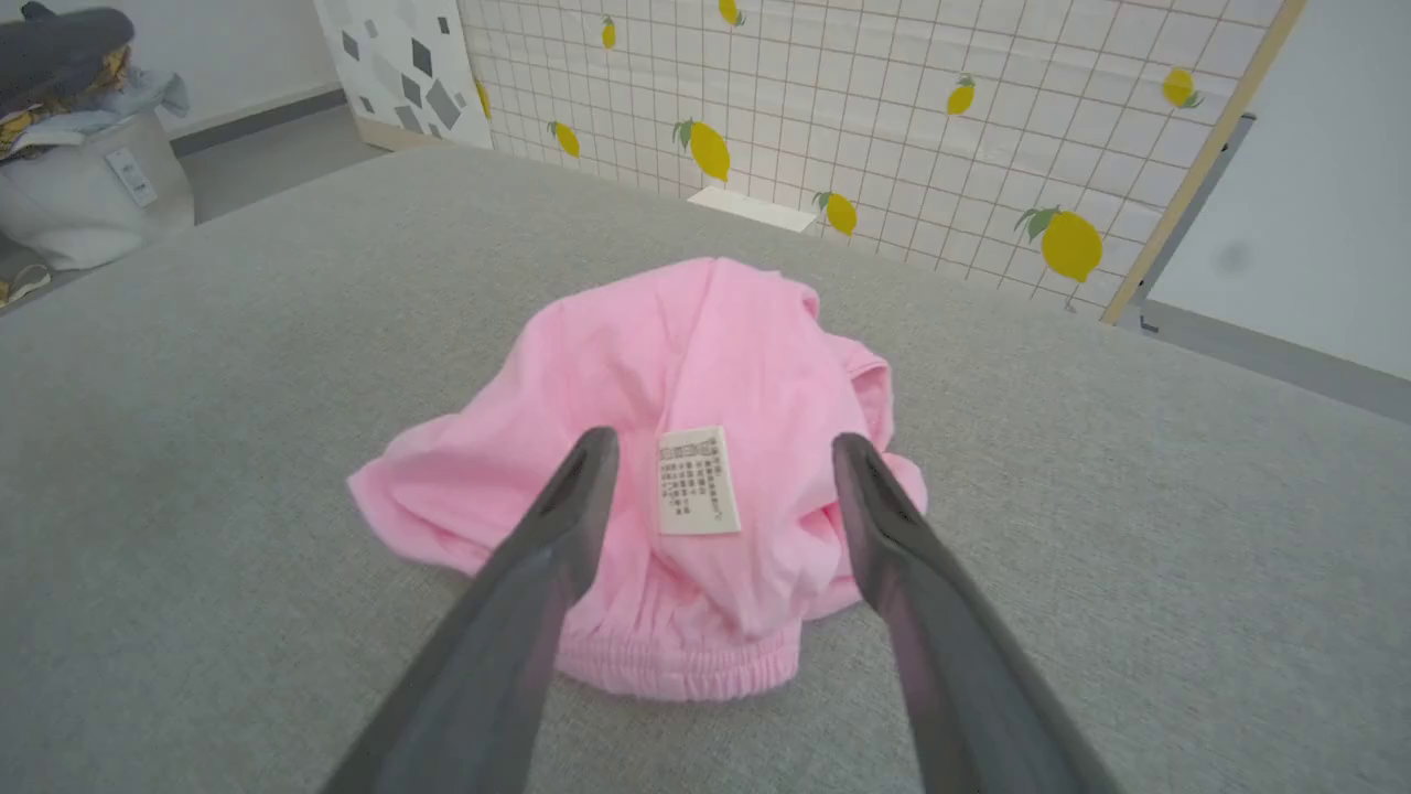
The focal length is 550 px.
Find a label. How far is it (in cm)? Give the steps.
Pixel: (697, 481)
Opposite edges: (695, 428), (699, 535)
Size in pixels = √((699 − 695)² + (535 − 428)²) = 107 px
Physical size ≈ 2.8 cm
Distance from the camera = focal length × physical size / size in pixels = 550 × 2.8 / 107 = 14.4 cm
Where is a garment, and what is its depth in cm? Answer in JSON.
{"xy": [672, 441], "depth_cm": 14.8}
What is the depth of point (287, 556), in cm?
20.9
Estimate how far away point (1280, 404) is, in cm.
29.4
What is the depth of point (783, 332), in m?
0.17
